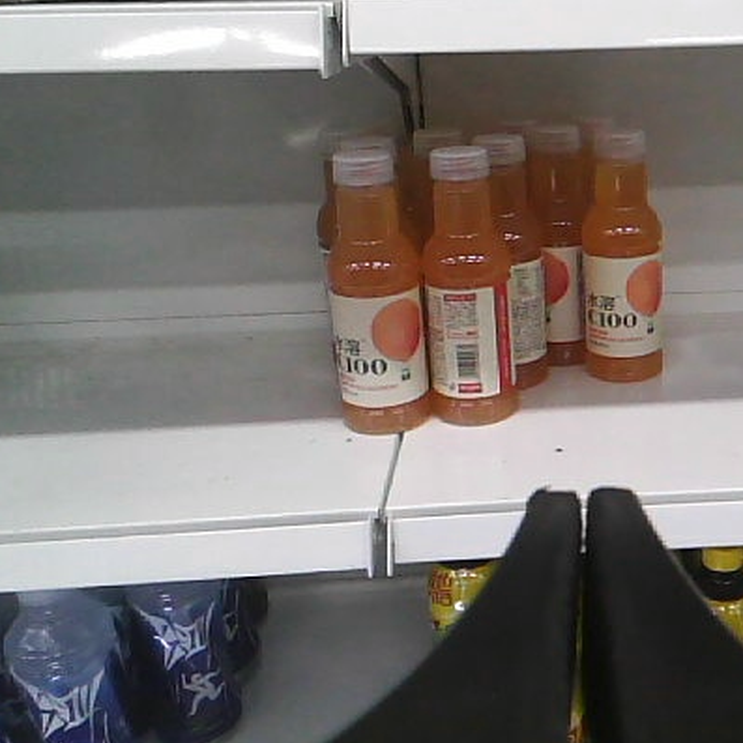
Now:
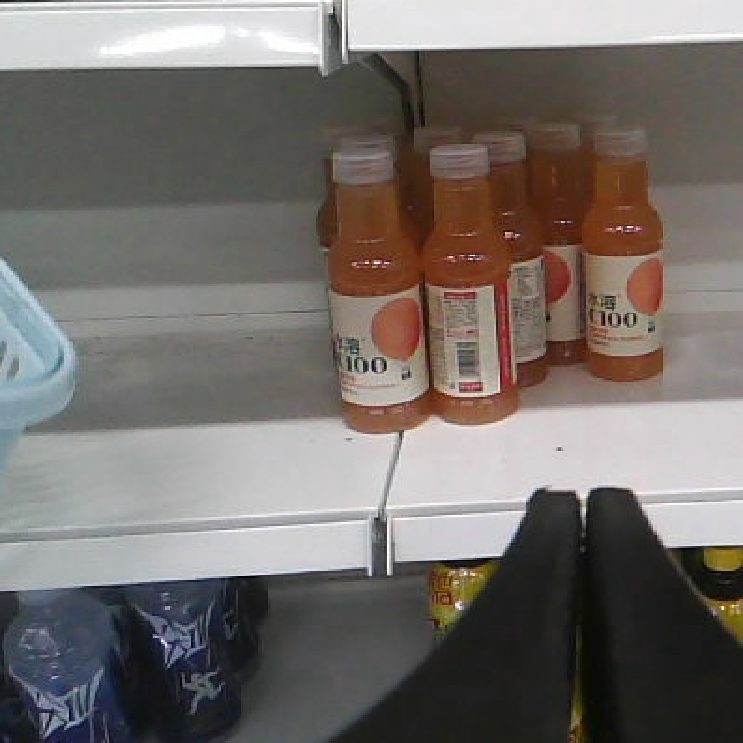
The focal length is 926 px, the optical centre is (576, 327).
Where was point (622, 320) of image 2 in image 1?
[621, 322]
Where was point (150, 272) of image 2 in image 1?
[150, 273]
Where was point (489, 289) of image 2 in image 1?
[488, 290]
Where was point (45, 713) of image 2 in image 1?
[46, 714]
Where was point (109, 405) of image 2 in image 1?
[109, 406]
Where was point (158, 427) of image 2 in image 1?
[158, 429]
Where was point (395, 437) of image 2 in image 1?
[395, 437]
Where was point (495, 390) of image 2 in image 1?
[494, 391]
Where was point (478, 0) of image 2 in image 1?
[478, 4]
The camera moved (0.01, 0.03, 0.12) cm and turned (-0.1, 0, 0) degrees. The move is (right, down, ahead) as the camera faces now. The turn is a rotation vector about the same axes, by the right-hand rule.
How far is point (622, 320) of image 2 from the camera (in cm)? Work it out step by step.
Match in image 1: (621, 322)
Lens distortion: small
Corrected for the turn = (621, 322) rotated by (0.1, 0, 0) degrees = (621, 320)
Parallax in x = 621 - 622 = -1 px, too small to triangulate
Depth by eye ~ 72.7 cm
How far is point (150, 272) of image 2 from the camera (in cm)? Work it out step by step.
Match in image 1: (150, 273)
Lens distortion: small
Corrected for the turn = (150, 273) rotated by (0.1, 0, 0) degrees = (150, 271)
Parallax in y = 271 - 272 = -1 px, too small to triangulate
Depth by eye ~ 85.3 cm
